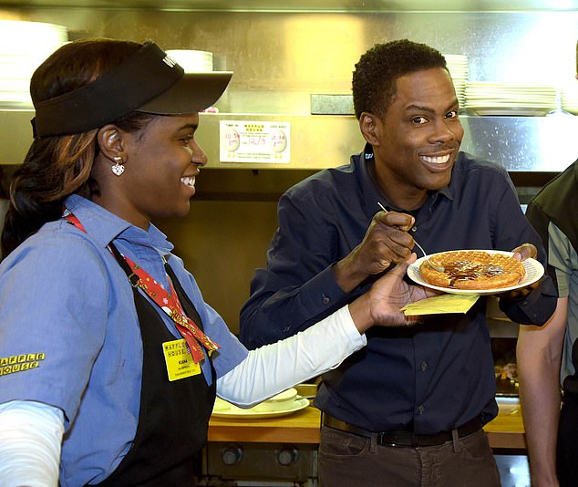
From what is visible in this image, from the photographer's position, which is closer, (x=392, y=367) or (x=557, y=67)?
(x=392, y=367)

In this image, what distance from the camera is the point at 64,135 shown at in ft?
4.65

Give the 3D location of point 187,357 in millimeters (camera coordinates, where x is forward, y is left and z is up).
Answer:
(1523, 178, -199)

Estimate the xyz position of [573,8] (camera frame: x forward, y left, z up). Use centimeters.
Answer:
(345, -113, 93)

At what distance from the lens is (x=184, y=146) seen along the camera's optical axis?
156 centimetres

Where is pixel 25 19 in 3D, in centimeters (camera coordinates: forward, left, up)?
(356, 108, 92)

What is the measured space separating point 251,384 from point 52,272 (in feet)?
2.15

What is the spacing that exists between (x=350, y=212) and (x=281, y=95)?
57.0 inches

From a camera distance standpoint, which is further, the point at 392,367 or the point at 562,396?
the point at 562,396

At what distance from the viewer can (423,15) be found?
3486mm

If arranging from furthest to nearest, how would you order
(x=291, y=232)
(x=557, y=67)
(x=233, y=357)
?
(x=557, y=67) → (x=291, y=232) → (x=233, y=357)

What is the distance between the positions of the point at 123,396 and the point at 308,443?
1.83m

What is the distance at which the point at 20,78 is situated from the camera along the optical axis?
118 inches

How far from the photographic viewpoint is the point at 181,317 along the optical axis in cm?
154

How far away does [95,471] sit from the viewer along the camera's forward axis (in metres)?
1.34

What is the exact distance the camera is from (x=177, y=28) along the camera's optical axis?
3518 mm

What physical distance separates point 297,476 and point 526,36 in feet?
6.40

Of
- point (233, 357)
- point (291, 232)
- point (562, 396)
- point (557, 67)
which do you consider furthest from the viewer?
point (557, 67)

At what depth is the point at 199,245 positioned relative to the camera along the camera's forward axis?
3654 millimetres

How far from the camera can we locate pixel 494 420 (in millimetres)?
3031

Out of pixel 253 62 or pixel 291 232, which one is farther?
pixel 253 62

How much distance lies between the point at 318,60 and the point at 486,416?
1791 mm

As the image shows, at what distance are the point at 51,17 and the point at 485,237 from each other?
86.1 inches
